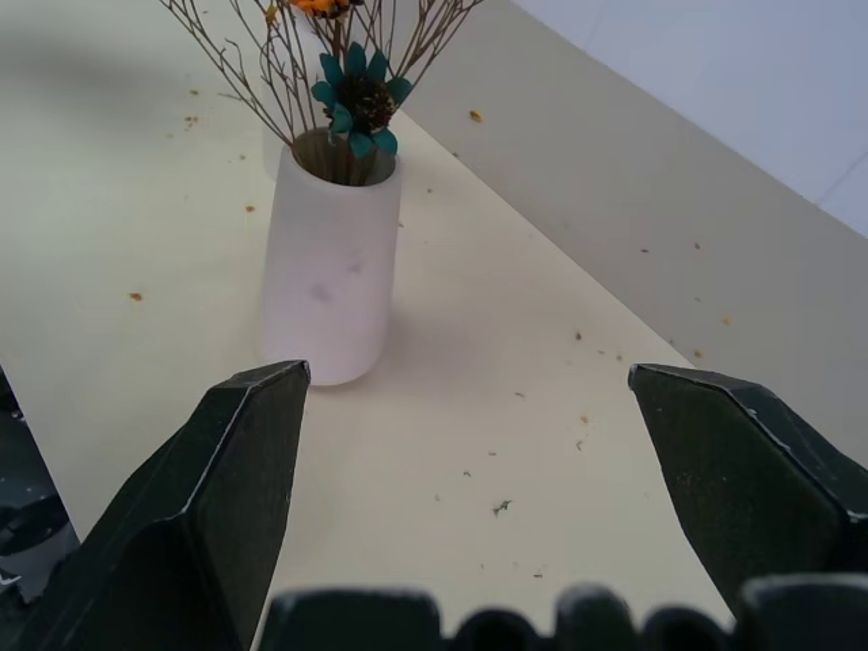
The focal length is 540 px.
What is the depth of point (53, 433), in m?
0.269
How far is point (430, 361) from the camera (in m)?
0.360
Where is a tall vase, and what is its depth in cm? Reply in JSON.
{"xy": [332, 236], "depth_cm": 24.6}
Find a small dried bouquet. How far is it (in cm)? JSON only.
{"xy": [350, 87], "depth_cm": 21.2}
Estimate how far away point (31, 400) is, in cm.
27.6
